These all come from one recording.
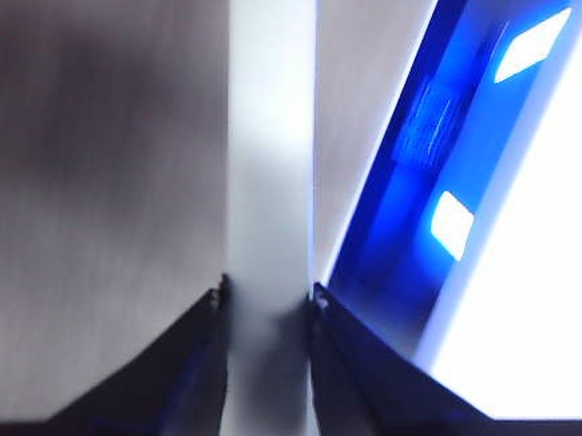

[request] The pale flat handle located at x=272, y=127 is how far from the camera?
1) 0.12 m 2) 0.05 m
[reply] 1
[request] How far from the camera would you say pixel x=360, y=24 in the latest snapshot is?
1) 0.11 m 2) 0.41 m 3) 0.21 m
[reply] 3
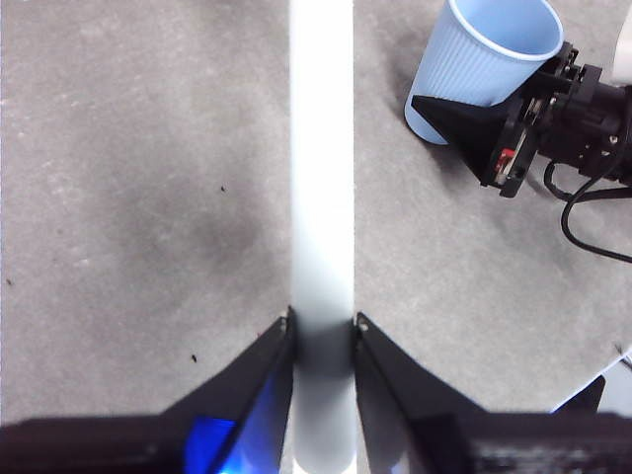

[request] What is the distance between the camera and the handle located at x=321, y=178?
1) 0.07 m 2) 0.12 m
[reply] 2
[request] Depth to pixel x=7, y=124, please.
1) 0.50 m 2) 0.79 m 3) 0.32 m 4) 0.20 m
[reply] 3
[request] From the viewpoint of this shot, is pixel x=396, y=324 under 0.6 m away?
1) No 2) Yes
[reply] 2
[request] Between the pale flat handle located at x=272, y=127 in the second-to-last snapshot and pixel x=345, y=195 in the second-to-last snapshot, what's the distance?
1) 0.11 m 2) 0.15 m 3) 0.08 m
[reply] 1
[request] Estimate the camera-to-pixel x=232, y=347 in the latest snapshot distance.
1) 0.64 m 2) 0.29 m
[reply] 2
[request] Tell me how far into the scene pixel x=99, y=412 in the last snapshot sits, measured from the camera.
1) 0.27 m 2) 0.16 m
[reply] 1
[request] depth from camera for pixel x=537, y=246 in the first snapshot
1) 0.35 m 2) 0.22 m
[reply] 2
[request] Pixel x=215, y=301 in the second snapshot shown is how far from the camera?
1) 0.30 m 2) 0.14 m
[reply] 1
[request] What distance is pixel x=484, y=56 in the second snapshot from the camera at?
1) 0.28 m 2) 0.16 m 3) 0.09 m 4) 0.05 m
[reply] 1
